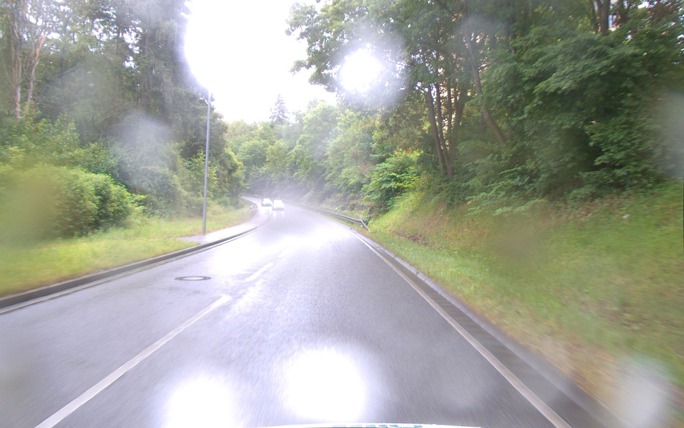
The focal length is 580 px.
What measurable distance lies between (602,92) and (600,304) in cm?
783

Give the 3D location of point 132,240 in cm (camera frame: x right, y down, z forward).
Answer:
(-727, 97, 1946)

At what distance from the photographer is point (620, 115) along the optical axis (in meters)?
15.3

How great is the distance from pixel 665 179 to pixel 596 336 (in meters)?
9.77

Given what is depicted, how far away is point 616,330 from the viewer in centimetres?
691

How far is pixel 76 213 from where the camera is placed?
2200 centimetres

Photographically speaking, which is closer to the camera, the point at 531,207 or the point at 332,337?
the point at 332,337

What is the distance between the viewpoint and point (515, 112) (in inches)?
736

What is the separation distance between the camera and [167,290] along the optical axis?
423 inches

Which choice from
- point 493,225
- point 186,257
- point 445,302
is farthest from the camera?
point 493,225

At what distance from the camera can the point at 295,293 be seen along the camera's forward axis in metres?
10.6

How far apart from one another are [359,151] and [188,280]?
41036mm

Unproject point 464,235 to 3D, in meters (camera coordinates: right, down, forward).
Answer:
(4.71, 0.97, 23.14)

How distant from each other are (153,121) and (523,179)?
39.3 metres

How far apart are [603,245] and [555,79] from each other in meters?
4.62

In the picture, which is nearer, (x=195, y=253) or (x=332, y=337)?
(x=332, y=337)

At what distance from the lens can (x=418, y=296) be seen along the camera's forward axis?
10.3m

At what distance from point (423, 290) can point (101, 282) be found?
6.48 m

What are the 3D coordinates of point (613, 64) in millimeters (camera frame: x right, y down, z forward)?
(6782, -3537, 14665)

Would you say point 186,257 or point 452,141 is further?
point 452,141

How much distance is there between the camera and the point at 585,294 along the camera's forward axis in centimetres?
1013

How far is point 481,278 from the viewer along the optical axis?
11.0 m

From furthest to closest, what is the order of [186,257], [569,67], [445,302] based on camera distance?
[186,257]
[569,67]
[445,302]
